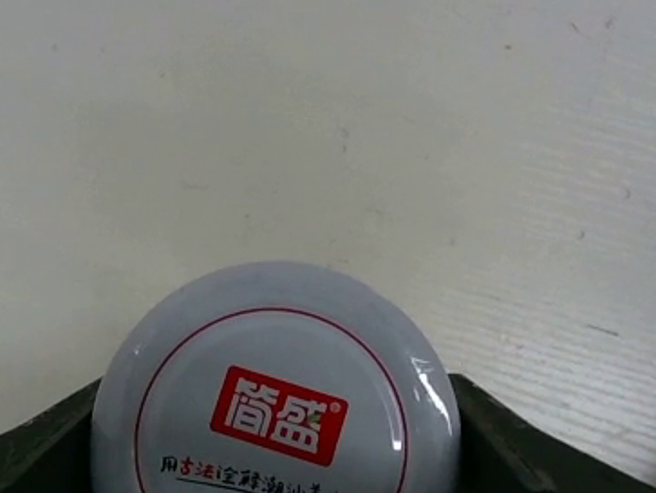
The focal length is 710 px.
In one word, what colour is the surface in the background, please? White
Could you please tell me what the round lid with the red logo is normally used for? It is normally used to close a container and protect what is inside.
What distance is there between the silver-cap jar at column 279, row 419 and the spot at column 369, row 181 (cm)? 12.6
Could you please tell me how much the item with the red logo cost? Sorry, I can't tell its price.
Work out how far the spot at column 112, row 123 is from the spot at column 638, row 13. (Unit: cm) 17.5
